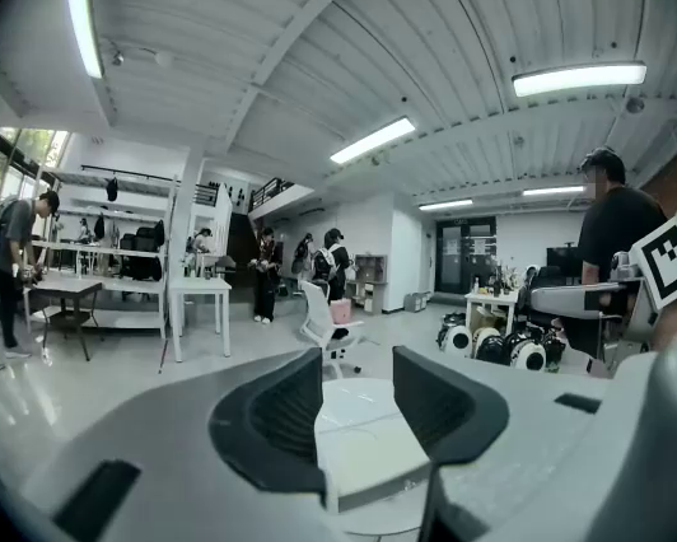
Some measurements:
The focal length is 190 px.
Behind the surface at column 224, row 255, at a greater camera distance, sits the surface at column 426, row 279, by 0.78m.
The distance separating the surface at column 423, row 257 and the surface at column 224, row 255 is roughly 5.49m.
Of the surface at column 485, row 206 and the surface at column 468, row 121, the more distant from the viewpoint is the surface at column 485, row 206.
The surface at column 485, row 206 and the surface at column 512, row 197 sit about 0.93m from each other.
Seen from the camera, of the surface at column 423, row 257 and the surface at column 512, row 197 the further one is the surface at column 423, row 257.
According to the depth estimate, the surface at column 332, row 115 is 2.01m from the camera.
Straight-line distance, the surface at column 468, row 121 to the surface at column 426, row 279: 4.54m.
